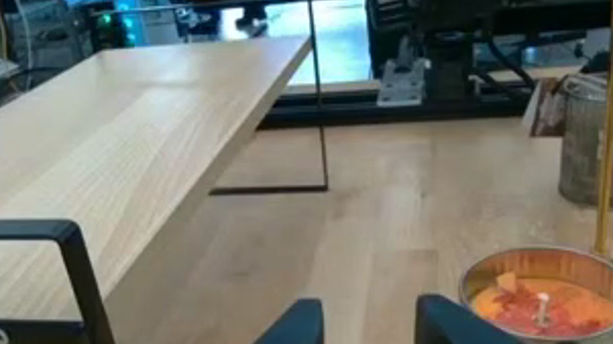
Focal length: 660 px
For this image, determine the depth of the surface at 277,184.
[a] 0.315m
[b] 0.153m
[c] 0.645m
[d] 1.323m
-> [c] 0.645m
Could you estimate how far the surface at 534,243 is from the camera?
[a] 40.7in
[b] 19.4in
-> [b] 19.4in
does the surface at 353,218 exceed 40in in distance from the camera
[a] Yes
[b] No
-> [b] No
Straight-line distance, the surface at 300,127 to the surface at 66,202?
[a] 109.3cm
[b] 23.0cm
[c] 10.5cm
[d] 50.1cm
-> [d] 50.1cm
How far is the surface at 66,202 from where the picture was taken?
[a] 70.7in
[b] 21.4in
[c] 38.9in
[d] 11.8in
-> [d] 11.8in
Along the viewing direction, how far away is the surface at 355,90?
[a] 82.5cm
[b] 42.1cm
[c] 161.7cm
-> [a] 82.5cm
